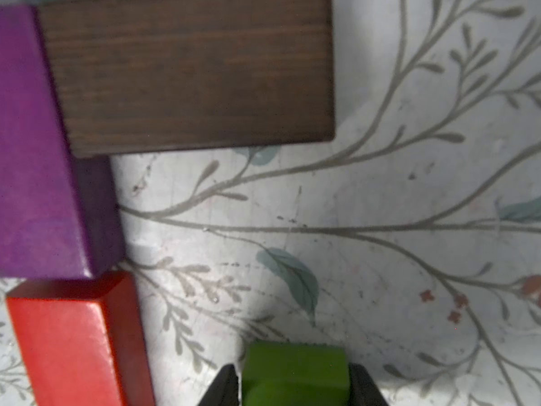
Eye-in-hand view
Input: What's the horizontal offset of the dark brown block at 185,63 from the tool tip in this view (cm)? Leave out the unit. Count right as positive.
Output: -2.3
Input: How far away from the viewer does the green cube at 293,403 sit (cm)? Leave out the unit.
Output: 8.3
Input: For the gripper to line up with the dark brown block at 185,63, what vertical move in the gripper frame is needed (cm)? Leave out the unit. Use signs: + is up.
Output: 8.5
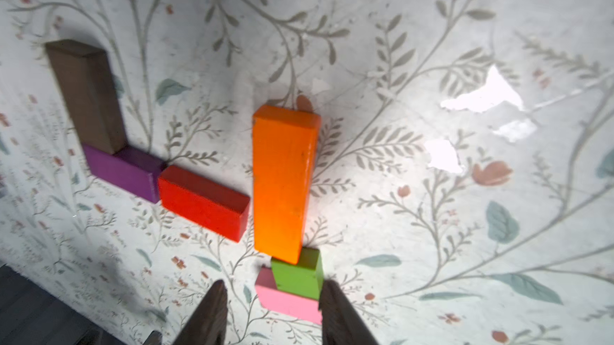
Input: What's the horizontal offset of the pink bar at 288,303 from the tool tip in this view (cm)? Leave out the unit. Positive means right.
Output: 0.6
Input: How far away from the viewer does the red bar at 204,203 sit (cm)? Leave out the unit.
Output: 15.1
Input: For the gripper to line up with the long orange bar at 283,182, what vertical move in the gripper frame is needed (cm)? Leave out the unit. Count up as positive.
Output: 2.3
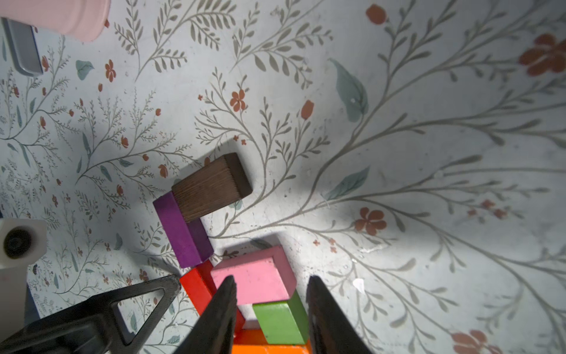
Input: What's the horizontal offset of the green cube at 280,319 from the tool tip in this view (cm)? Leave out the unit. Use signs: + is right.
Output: 0.3
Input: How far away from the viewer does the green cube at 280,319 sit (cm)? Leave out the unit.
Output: 13.1
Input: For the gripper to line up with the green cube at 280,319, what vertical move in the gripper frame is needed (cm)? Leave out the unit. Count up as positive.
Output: -5.1
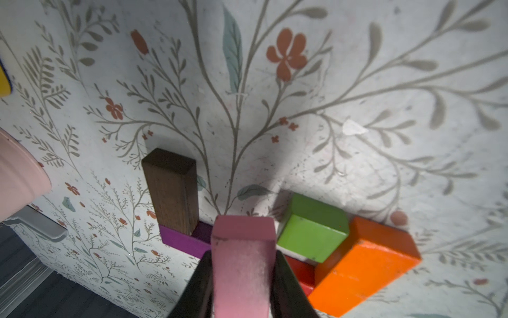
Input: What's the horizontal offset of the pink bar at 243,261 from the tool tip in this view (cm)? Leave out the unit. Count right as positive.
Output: -0.2
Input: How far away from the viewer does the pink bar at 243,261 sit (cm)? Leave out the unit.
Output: 7.7
